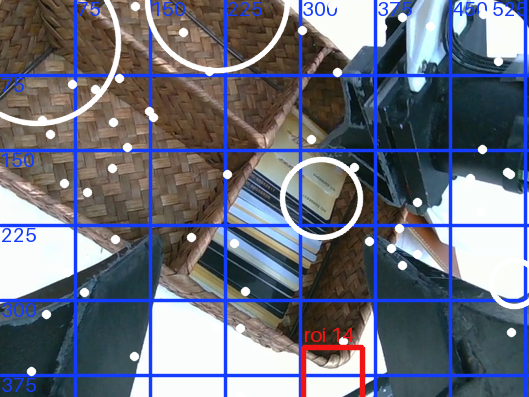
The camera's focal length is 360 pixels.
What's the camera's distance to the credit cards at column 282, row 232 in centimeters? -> 27.4 cm
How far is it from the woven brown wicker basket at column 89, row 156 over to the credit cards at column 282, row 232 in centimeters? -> 14.8 cm
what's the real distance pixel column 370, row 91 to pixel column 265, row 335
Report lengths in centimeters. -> 14.2 cm
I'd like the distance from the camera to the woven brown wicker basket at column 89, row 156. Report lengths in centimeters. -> 24.2 cm
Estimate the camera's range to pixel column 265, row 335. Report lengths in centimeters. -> 20.3 cm
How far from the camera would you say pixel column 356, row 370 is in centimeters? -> 29.5 cm
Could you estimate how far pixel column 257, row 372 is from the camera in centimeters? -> 26.1 cm
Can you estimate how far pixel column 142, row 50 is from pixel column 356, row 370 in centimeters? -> 28.4 cm
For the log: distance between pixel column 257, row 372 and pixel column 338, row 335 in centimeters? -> 7.7 cm
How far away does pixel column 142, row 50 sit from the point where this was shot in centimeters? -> 19.3 cm
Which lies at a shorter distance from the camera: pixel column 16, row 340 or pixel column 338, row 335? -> Pixel column 16, row 340
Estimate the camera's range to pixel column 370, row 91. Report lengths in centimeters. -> 16.2 cm
